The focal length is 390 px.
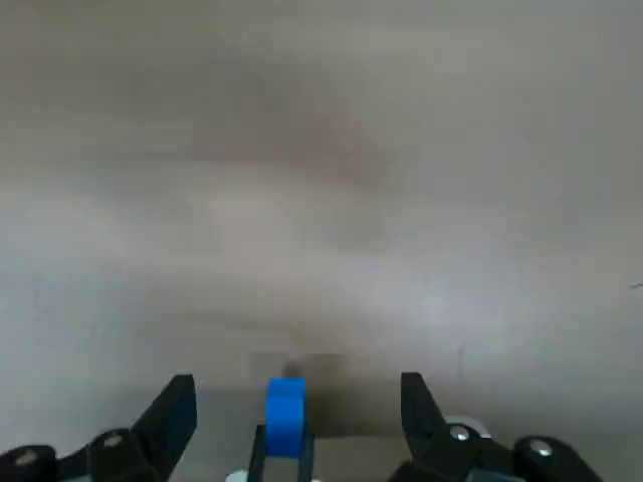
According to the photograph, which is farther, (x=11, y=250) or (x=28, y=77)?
(x=11, y=250)

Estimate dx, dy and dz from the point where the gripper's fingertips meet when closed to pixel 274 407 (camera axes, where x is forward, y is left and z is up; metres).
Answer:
(0.020, 0.013, -0.020)

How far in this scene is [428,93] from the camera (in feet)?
0.61

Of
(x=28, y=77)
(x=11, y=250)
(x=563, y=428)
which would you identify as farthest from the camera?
(x=563, y=428)

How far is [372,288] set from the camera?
0.21 meters

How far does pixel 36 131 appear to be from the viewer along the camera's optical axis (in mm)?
192

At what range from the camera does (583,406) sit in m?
0.23

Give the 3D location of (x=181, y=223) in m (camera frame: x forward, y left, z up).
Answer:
(0.206, 0.075, 0.010)

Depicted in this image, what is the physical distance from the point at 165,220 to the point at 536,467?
18.8 cm

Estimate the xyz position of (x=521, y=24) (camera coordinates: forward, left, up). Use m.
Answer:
(0.177, -0.091, 0.100)

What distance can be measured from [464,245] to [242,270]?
0.12m

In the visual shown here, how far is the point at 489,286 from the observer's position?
21.5 cm

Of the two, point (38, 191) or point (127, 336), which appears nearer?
point (38, 191)

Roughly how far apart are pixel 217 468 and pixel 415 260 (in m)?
0.18

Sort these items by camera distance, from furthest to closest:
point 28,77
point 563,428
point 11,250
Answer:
point 563,428
point 11,250
point 28,77

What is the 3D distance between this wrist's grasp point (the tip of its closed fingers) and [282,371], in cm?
7.7

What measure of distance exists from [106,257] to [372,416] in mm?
179

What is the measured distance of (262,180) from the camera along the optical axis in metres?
0.20

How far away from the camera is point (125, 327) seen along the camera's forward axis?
221 mm

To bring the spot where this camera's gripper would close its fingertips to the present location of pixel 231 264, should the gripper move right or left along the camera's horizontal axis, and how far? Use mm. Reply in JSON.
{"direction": "left", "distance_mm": 41}

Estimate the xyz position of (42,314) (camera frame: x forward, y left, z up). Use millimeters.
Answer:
(219, 159, -41)

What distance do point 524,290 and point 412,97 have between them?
122 mm

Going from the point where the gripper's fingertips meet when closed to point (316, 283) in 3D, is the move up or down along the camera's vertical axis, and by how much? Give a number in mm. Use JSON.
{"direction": "up", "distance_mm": 32}

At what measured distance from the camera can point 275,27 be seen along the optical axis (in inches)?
7.03

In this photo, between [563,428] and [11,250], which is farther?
[563,428]

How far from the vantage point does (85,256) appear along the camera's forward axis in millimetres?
210

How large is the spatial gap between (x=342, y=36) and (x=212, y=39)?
0.198ft
